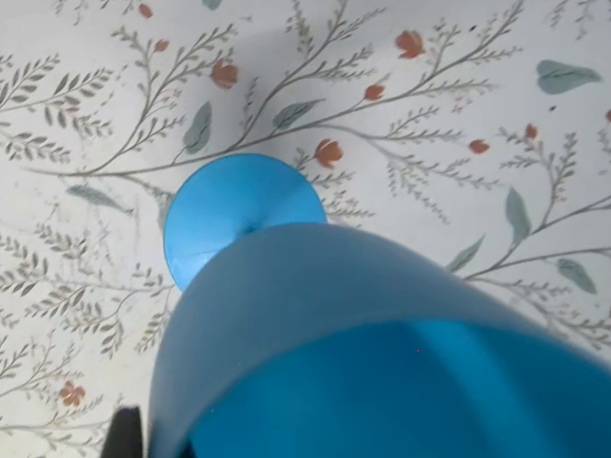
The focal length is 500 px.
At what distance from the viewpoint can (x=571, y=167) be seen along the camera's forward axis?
0.325 m

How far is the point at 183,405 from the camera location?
0.082 meters

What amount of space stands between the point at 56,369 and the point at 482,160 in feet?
0.888

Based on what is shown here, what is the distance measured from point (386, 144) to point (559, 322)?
12.3 cm

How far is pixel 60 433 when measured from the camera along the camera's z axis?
0.290 m

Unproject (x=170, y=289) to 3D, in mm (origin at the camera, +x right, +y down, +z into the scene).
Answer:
(-80, 34, 295)

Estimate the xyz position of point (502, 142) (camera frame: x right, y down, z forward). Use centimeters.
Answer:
(10.2, -4.7, 31.9)

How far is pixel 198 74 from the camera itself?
0.291 metres

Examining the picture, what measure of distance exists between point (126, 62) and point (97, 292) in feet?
0.438

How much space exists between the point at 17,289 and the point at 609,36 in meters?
0.363

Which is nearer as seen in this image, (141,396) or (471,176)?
(141,396)

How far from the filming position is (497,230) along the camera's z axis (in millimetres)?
321

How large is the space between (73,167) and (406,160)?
19.6 cm

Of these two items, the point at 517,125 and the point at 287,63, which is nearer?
the point at 287,63

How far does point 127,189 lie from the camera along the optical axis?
0.288 meters

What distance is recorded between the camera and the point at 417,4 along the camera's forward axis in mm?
308

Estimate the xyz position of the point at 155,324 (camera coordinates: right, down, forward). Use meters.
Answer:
(-0.089, 0.053, 0.295)

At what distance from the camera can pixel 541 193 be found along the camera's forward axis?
324mm

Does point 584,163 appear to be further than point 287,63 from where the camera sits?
Yes

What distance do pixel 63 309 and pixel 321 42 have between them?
21.6cm

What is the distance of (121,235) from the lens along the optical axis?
290mm
